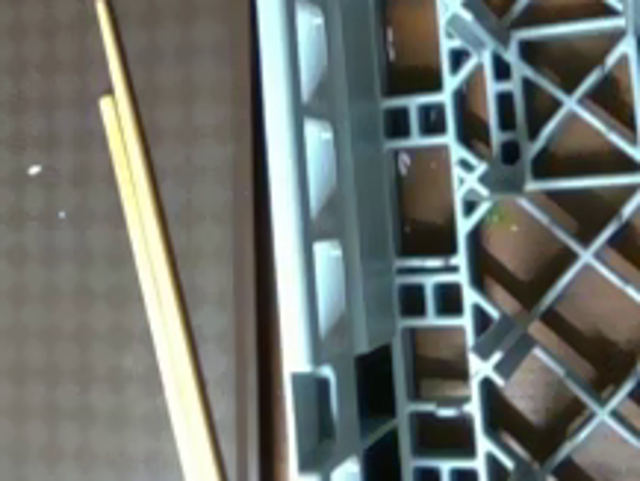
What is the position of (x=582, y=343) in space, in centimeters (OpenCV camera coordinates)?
(9.3, 3.6, 36.5)

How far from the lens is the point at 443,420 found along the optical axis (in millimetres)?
374

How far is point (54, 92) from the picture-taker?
43.0 centimetres

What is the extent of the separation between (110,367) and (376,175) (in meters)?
0.153

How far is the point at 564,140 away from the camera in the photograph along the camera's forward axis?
1.167ft

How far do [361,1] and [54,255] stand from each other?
0.604 feet

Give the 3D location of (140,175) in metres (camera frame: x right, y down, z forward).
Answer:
(-0.079, -0.028, 0.413)

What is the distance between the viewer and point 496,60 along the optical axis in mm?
358

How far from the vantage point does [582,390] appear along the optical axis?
0.355 metres

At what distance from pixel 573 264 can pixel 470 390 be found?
0.203ft

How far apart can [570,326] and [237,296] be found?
5.17 inches

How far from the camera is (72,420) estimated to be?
0.433m

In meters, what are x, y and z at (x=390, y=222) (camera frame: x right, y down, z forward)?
(0.026, -0.008, 0.371)

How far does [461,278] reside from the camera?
0.362 metres

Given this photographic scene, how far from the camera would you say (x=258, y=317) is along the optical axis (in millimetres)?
405

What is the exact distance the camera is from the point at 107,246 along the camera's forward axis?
1.392 feet

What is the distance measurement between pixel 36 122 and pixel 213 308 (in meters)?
0.122
